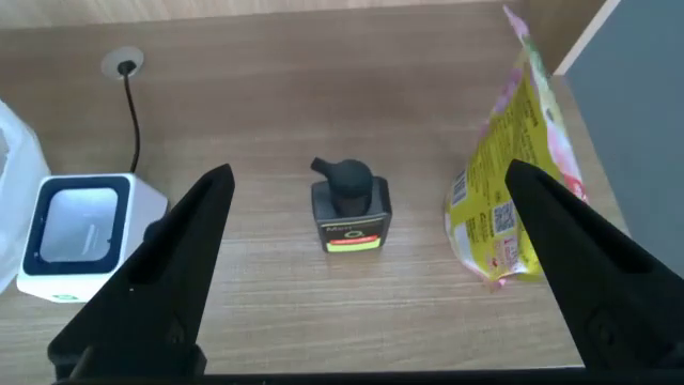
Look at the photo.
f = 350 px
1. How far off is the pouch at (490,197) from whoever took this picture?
0.300 meters.
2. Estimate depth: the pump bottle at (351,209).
0.265 meters.
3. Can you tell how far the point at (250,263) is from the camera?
0.375 meters.
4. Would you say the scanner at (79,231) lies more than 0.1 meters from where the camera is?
Yes.
